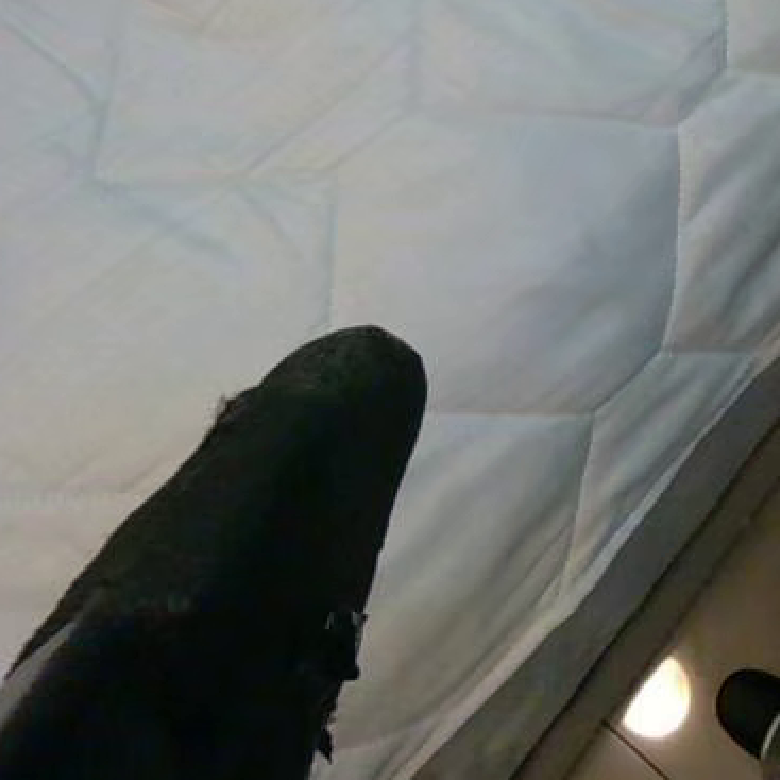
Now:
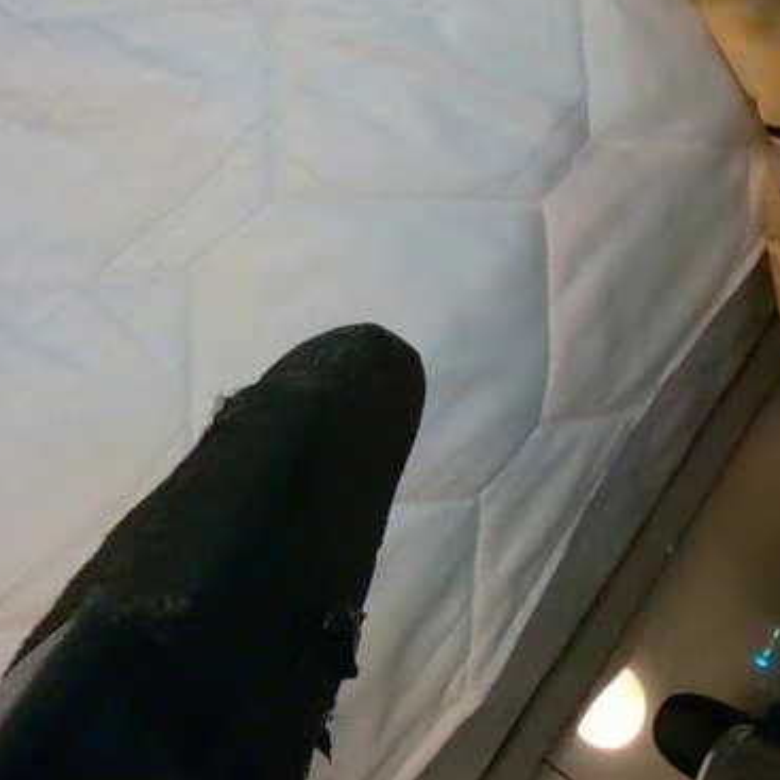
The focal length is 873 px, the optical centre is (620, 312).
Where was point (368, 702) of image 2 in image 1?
[478, 598]
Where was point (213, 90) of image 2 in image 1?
[364, 3]
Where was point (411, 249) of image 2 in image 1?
[547, 164]
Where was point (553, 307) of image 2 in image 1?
[680, 233]
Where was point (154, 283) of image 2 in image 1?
[301, 183]
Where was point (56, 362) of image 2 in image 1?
[208, 251]
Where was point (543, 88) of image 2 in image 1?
[684, 14]
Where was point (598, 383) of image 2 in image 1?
[717, 316]
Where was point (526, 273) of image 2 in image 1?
[656, 197]
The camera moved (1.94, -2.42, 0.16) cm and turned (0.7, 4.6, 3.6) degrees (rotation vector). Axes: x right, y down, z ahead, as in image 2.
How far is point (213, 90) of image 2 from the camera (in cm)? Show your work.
Same point in image 1: (364, 3)
Lens distortion: small
With the camera's turn undone = (364, 3) rotated by (-0.7, -4.6, -3.6) degrees = (268, 26)
Disparity in y = 26 − 90 = -64 px
Pixels from centre = 26 − 312 = -286 px
Depth = (focal length × move down − pixels from centre × move ahead) ÷ disparity = (873 × (-2.42) − (-286) × 0.16) ÷ (-64) = (-2112.66 − (-45.76)) ÷ (-64) = -2066.9 ÷ (-64) = 32.3 cm
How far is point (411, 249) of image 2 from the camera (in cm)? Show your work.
Same point in image 1: (547, 164)
Lens distortion: small
With the camera's turn undone = (547, 164) rotated by (-0.7, -4.6, -3.6) degrees = (467, 181)
Disparity in y = 181 − 249 = -68 px
Pixels from centre = 181 − 312 = -131 px
Depth = (focal length × move down − pixels from centre × move ahead) ÷ disparity = (873 × (-2.42) − (-131) × 0.16) ÷ (-68) = (-2112.66 − (-20.96)) ÷ (-68) = -2091.7 ÷ (-68) = 30.8 cm
